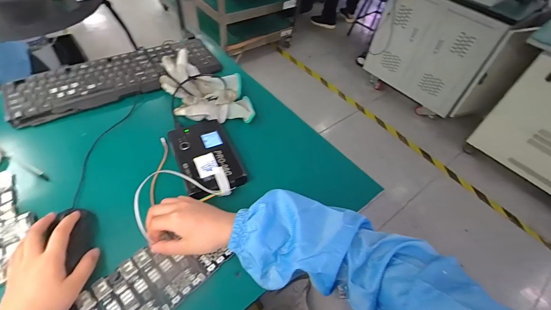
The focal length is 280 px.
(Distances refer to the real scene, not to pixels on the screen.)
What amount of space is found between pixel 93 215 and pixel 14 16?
0.357 m

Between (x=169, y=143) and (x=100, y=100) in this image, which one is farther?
(x=100, y=100)

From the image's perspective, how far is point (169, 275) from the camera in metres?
0.391

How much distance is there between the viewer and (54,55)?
149.4 centimetres

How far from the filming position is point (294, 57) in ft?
7.027

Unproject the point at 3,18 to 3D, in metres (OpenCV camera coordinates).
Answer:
(-0.444, -0.223, 0.465)

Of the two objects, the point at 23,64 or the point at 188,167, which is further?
the point at 23,64

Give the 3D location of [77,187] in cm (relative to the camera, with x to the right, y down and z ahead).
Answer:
(-33.3, 5.5, 47.8)

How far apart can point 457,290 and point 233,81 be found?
0.535 metres

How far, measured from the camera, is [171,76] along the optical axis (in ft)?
2.090

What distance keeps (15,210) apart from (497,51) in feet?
5.468

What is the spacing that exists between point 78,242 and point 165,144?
211 millimetres

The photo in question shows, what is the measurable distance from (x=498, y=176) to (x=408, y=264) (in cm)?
183.2

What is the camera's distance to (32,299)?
32.2 cm

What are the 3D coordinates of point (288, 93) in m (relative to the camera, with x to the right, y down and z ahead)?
(0.110, -0.505, 2.325)

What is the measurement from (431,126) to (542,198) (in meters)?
0.714

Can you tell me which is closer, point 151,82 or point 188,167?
point 188,167

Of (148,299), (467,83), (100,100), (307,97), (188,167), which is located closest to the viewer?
(148,299)

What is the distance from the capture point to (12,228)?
0.416 metres

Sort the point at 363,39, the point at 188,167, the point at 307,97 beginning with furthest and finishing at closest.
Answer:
the point at 363,39
the point at 307,97
the point at 188,167

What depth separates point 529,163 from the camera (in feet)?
5.283

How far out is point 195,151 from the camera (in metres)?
0.508

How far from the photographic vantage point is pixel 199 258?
0.407m
